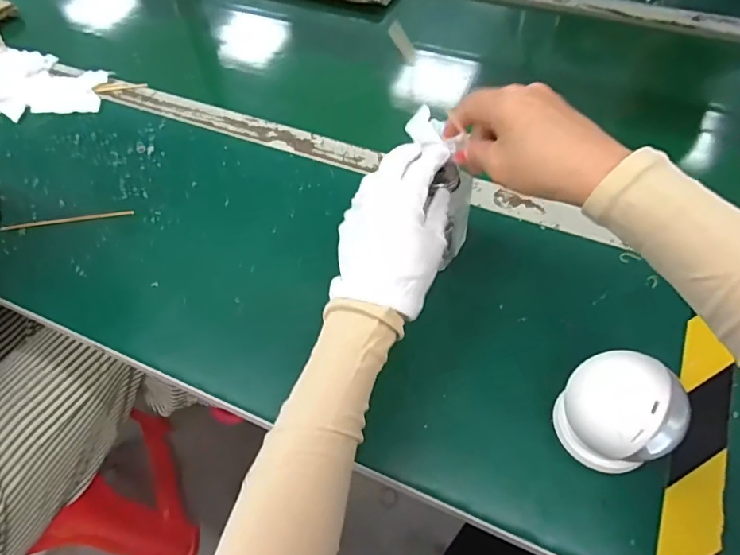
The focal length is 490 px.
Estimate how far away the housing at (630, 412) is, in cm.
35.3
